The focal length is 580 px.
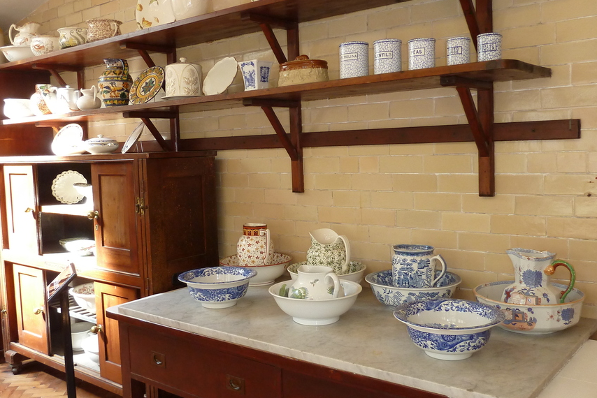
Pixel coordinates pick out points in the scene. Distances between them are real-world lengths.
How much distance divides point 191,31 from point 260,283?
47.0 inches

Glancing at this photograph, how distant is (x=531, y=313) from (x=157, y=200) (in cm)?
167

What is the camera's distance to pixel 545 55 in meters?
2.00

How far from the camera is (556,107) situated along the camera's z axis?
1.99 m

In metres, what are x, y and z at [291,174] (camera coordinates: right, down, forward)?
(-0.03, -0.11, 2.69)

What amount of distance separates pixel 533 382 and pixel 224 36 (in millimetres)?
2079

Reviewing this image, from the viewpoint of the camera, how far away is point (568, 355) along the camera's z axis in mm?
1651

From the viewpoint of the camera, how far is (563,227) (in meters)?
2.01

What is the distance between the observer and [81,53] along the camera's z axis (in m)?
3.11

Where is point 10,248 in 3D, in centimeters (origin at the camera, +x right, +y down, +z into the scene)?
(-176, 31, 349)

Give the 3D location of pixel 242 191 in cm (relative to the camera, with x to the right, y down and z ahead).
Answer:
(-29, -4, 293)

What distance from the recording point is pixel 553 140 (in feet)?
6.55

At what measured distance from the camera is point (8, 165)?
3.41m

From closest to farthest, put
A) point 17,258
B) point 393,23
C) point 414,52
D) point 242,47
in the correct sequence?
point 414,52 → point 393,23 → point 242,47 → point 17,258

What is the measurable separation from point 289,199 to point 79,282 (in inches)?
58.3

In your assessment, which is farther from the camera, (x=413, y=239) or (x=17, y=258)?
(x=17, y=258)

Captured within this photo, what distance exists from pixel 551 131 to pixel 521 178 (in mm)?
190

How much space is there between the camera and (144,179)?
8.65 feet

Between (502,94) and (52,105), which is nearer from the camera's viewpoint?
(502,94)

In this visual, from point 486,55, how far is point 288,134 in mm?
1070

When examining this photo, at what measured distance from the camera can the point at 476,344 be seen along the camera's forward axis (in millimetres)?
1561

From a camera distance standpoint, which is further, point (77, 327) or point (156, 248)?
point (77, 327)

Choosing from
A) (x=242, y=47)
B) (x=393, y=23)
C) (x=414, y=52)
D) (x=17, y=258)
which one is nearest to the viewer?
(x=414, y=52)
